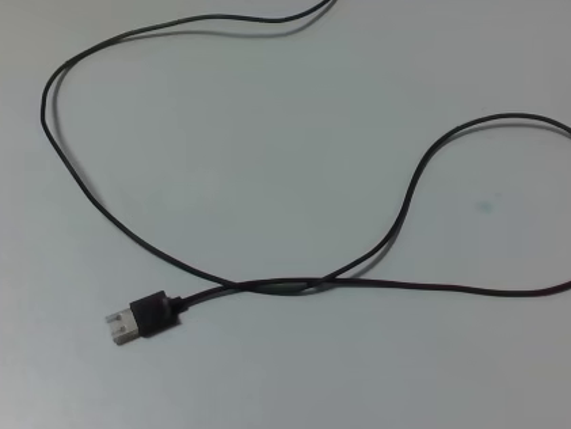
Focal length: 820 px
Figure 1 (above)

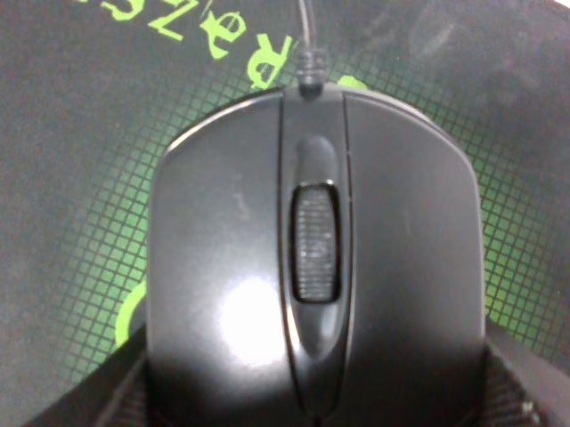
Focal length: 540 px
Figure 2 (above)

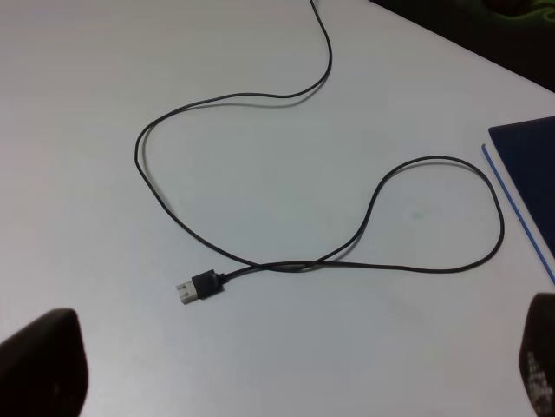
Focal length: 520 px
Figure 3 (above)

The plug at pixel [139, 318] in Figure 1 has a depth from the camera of 0.36m.
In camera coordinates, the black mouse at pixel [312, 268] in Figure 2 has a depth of 0.08m.
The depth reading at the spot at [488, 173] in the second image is 0.17m.
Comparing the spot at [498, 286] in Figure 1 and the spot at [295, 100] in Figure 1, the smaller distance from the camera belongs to the spot at [498, 286] in Figure 1.
